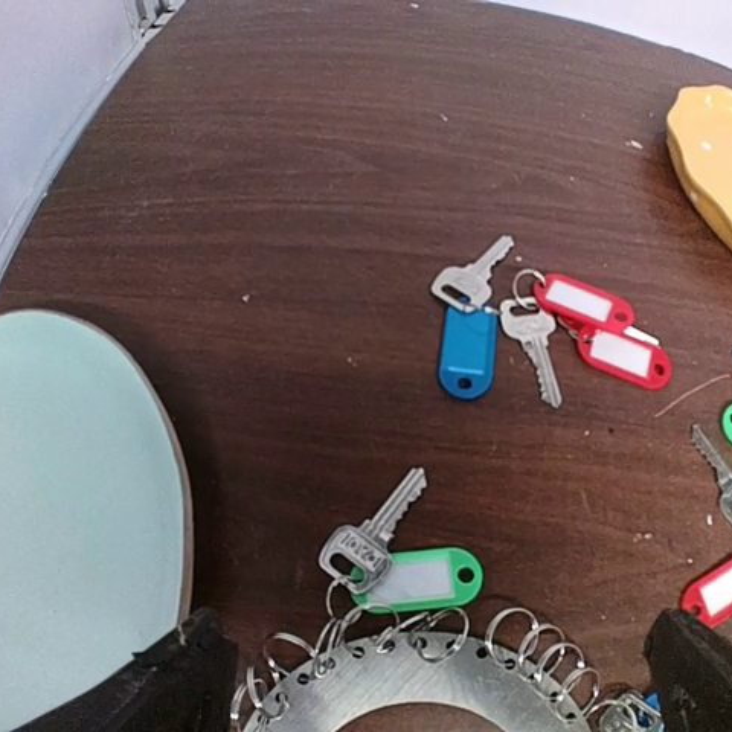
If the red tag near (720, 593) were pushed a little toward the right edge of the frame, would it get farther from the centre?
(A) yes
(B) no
(A)
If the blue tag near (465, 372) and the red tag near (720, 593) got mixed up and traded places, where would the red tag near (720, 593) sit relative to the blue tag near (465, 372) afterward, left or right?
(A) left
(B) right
(A)
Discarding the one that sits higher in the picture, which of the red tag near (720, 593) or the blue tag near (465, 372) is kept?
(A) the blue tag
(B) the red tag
(B)
